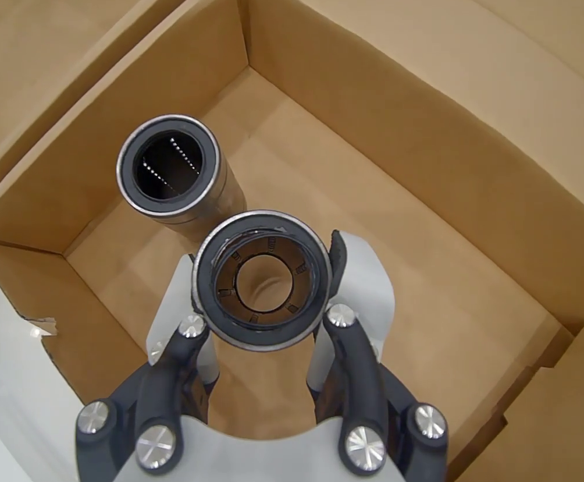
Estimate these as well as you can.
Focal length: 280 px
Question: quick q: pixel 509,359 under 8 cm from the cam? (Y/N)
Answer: N

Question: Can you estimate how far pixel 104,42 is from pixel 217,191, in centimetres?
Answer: approx 12 cm

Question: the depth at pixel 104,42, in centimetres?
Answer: 15 cm or so.

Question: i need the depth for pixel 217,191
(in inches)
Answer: About 5 in from the camera.

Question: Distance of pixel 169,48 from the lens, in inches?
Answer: It's 6 in away.

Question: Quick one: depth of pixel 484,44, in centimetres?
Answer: Estimated at 20 cm.

